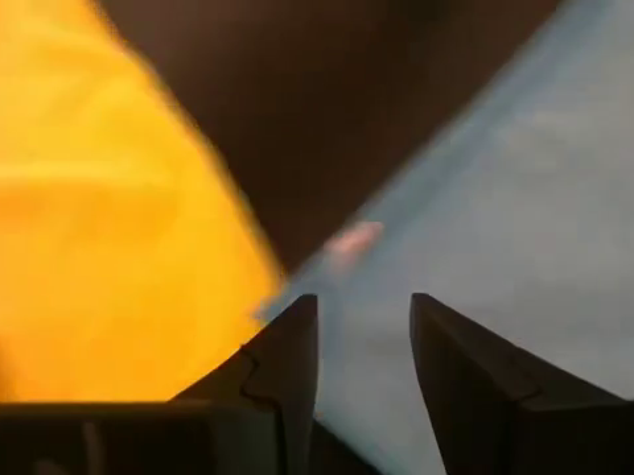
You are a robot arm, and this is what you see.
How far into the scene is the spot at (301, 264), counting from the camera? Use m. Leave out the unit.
0.175
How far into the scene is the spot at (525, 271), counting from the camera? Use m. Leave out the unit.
0.164
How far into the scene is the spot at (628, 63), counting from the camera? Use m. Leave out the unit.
0.203
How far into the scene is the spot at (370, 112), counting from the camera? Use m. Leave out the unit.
0.204
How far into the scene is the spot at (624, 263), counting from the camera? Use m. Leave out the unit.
0.161
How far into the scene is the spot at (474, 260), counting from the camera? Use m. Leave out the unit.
0.168
